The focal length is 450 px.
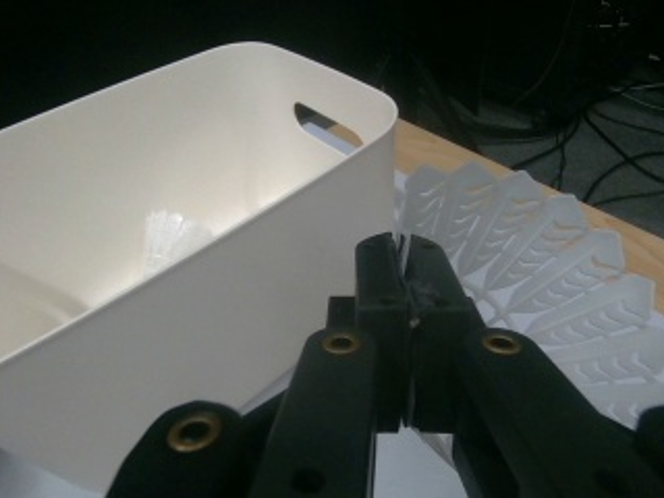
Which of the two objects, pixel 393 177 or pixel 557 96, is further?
pixel 557 96

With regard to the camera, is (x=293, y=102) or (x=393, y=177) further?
(x=293, y=102)

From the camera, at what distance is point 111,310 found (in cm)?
17.7

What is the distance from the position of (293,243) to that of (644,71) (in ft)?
6.770

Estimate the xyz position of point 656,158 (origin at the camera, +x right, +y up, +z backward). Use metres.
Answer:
(1.025, 0.285, -1.372)

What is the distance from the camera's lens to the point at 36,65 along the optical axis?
40.17 inches

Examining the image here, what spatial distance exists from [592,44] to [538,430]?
1707 millimetres

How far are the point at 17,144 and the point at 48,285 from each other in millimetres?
110

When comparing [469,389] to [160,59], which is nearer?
[469,389]

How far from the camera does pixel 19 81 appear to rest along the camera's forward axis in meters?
1.020

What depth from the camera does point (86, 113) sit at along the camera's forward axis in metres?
0.304

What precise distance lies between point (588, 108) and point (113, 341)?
182.8 cm

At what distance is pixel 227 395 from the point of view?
26.6 cm

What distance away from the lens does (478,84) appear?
1373mm

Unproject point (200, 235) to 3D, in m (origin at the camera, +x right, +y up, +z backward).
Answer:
(-0.101, 0.010, -0.354)

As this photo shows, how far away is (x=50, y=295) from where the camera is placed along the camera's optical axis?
1.140 feet

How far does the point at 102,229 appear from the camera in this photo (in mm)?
349
